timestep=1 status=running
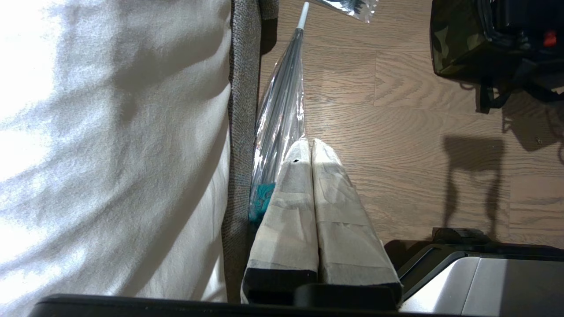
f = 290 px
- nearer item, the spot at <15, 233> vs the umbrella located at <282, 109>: The spot at <15, 233>
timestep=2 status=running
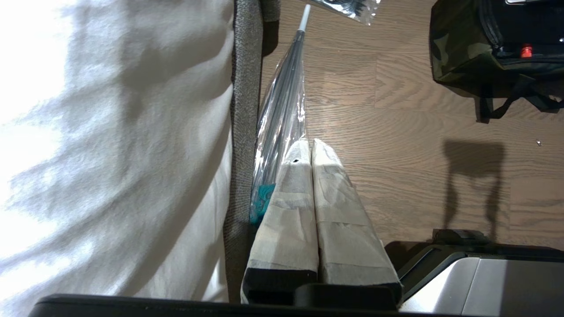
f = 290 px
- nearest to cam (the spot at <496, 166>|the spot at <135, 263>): The spot at <135, 263>
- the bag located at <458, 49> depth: 573 millimeters
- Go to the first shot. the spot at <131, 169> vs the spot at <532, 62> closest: The spot at <131, 169>
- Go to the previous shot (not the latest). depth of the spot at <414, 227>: 639 millimeters
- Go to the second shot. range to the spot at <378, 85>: 665 millimeters
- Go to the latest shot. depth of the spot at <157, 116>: 171 millimeters
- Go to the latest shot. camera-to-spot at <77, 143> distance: 124 millimeters
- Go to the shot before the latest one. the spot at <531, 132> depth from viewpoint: 643 millimeters
